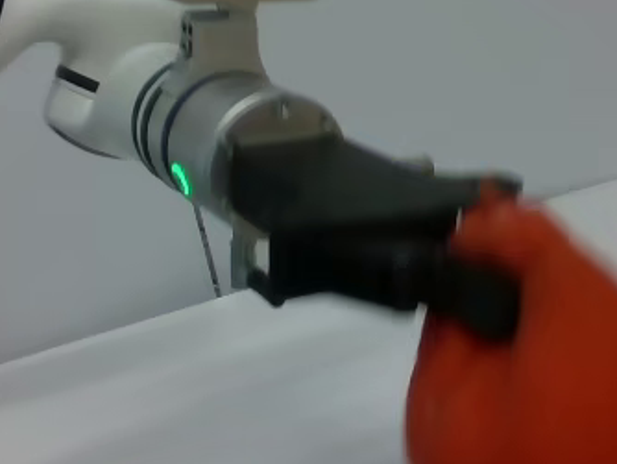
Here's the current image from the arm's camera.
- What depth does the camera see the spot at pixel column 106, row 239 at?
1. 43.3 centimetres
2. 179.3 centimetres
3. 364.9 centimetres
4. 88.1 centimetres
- 4
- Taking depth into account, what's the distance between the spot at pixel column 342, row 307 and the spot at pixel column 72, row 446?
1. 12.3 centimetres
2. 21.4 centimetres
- 2
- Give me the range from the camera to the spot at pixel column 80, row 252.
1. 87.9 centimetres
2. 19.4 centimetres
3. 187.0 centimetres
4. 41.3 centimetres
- 1
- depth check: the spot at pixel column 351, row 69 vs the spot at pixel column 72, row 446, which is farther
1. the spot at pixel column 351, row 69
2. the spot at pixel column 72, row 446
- 1
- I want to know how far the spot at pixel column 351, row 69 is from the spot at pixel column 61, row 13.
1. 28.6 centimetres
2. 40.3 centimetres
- 2
